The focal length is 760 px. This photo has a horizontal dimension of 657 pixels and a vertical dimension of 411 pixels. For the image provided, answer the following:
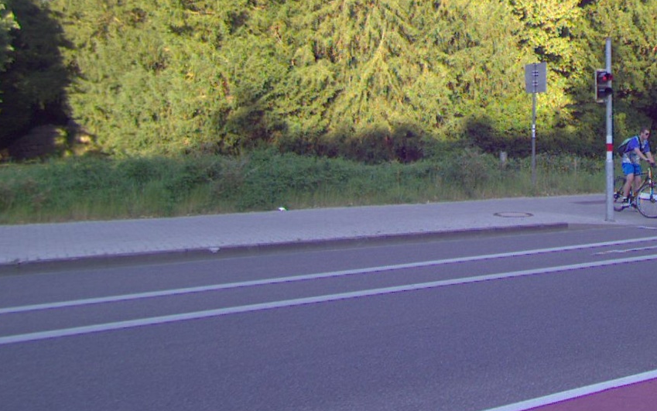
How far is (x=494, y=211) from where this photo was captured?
1408cm

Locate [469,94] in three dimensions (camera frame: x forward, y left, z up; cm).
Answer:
(3360, -624, 471)

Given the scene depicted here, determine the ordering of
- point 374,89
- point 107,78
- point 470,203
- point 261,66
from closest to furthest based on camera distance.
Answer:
point 470,203
point 261,66
point 374,89
point 107,78

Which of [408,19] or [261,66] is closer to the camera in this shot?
[261,66]

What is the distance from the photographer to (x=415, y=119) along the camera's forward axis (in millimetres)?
34747

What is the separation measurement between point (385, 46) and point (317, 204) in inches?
829

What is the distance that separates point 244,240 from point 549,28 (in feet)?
101

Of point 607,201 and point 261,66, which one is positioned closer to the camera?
point 607,201

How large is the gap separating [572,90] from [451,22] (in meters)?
8.33

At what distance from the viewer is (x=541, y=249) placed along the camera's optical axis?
1017 cm

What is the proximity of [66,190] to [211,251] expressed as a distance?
214 inches

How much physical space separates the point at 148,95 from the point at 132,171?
63.9ft

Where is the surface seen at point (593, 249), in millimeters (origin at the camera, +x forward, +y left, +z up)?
(9863, -3517, -600)

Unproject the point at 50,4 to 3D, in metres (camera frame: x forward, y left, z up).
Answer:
(46.70, 15.62, 11.20)

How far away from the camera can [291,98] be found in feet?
115

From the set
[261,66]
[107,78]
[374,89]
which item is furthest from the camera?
[107,78]

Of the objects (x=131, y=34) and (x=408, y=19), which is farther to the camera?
(x=131, y=34)

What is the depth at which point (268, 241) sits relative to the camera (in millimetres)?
11768

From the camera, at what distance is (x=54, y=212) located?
15352mm

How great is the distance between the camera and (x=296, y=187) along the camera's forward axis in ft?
57.0

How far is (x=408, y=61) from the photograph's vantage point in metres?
35.9

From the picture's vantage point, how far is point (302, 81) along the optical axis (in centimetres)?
3546

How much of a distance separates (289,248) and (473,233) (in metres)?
2.98
